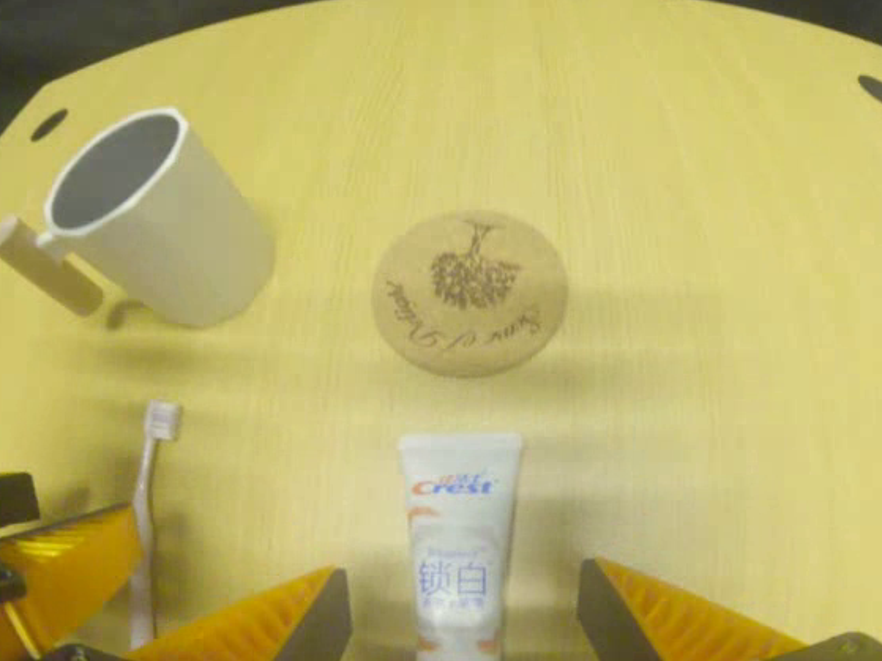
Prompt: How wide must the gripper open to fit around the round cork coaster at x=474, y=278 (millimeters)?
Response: 90 mm.

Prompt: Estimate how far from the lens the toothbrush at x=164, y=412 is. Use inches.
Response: 8.5 in.

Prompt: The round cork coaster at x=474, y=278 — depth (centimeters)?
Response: 23.4 cm.

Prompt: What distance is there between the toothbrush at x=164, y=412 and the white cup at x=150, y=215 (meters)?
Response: 0.112 m.

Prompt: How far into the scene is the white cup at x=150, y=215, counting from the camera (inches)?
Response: 6.2 in.

